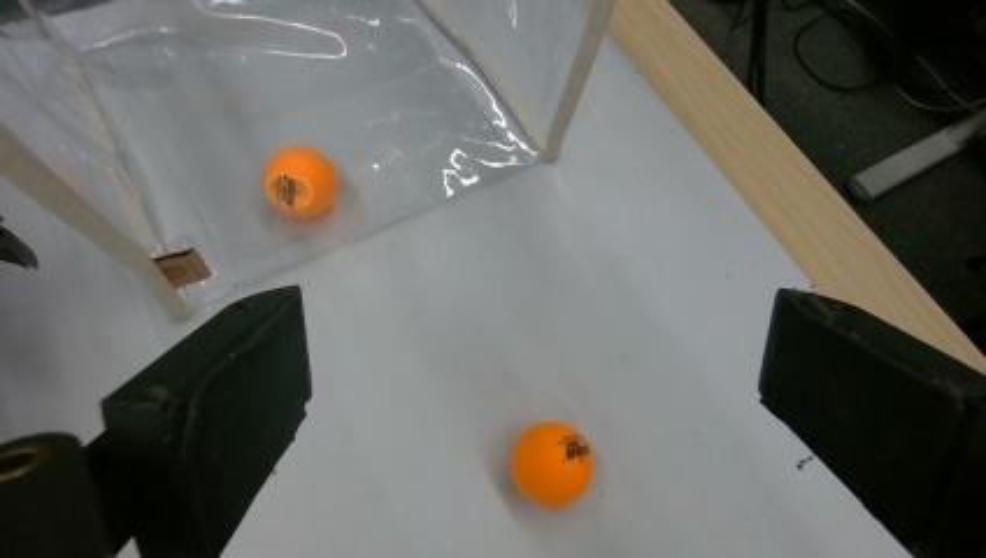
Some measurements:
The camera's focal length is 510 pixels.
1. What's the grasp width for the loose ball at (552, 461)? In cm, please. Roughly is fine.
Around 4 centimeters
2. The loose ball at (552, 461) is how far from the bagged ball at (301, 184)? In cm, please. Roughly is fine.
Around 19 centimeters
